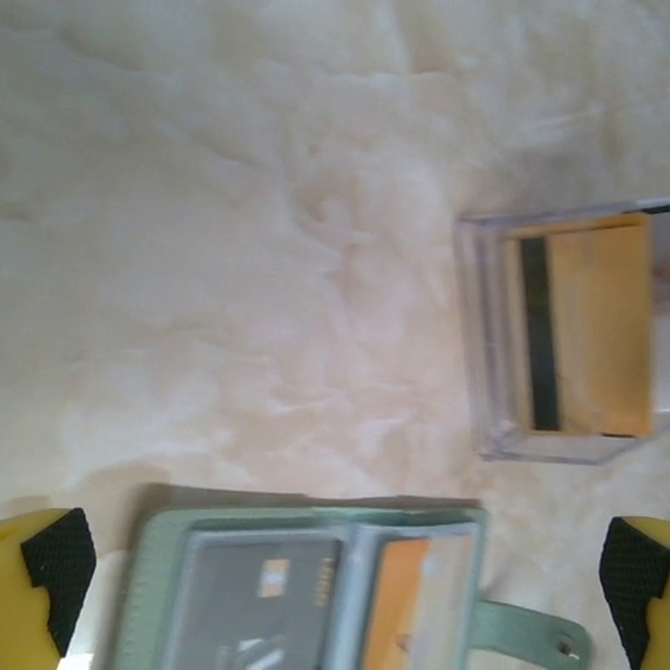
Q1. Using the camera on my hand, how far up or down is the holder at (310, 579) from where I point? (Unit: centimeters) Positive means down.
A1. 7.1

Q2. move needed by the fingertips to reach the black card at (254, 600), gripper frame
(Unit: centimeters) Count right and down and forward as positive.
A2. (-2.7, 6.6, 4.0)

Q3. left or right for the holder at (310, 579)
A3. left

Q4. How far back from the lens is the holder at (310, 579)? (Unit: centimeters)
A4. 17.2

